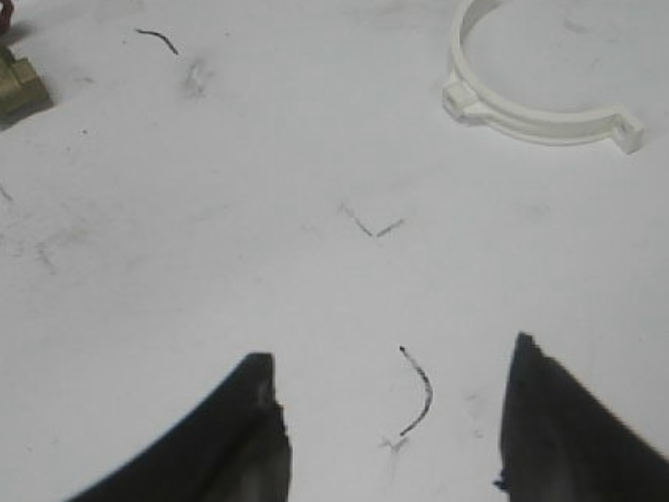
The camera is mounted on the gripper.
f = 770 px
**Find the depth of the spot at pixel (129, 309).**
38.4 cm.

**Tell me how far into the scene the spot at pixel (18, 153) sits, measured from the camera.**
43.7 cm.

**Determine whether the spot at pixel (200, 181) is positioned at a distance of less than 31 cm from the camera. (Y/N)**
N.

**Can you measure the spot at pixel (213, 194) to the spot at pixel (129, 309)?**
7.4 cm.

